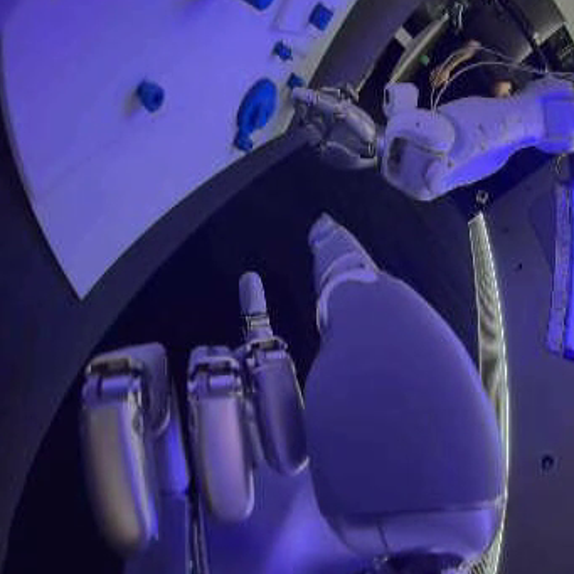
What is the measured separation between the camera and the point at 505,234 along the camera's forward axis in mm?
1634

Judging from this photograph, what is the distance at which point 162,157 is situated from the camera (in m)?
0.183

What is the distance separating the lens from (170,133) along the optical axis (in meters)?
0.174

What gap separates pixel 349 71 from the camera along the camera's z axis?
0.445 m

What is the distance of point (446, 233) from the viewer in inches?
66.89

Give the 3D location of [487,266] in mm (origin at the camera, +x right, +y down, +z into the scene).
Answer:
(1910, -225, 1661)

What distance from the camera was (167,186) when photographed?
218mm

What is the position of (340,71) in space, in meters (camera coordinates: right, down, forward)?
(0.102, -0.375, 0.408)

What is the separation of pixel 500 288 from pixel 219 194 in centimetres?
224.7

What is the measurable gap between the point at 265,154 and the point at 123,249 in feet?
1.025

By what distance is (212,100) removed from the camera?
0.192 m

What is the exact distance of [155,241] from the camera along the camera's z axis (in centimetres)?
28.4

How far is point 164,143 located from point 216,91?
62 mm

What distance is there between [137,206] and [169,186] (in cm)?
4.2

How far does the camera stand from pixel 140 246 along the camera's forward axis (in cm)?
25.5

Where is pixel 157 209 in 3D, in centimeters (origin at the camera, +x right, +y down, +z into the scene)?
(-14.0, -7.0, 22.5)
